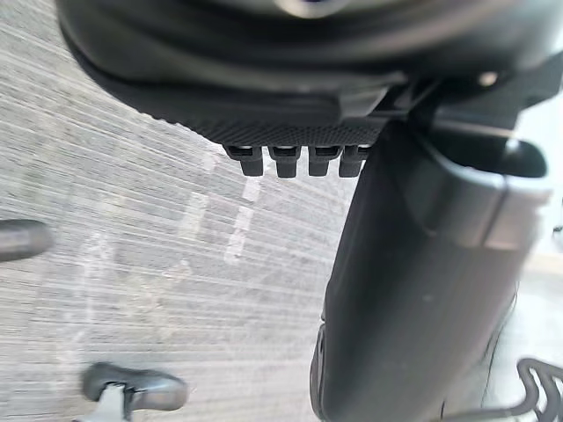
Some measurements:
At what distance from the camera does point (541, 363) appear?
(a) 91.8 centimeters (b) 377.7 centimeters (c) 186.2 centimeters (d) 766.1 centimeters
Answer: a
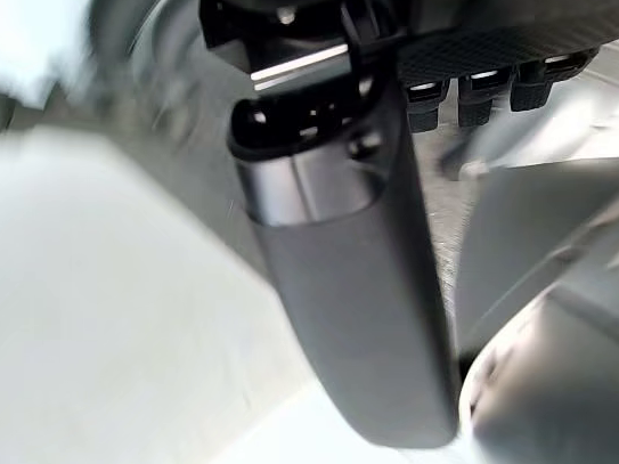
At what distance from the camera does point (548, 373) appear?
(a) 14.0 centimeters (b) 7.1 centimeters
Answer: a
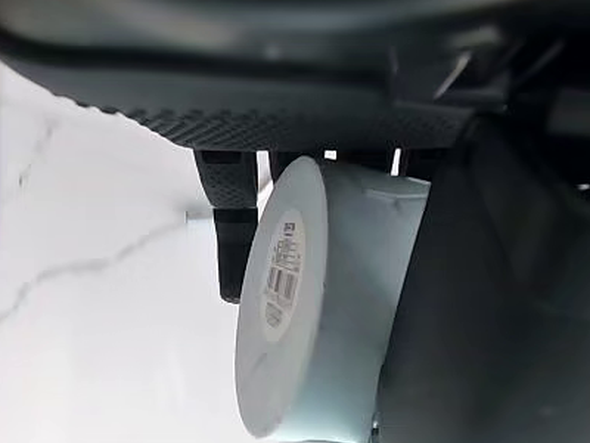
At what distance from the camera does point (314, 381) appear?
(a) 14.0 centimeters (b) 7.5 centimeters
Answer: b
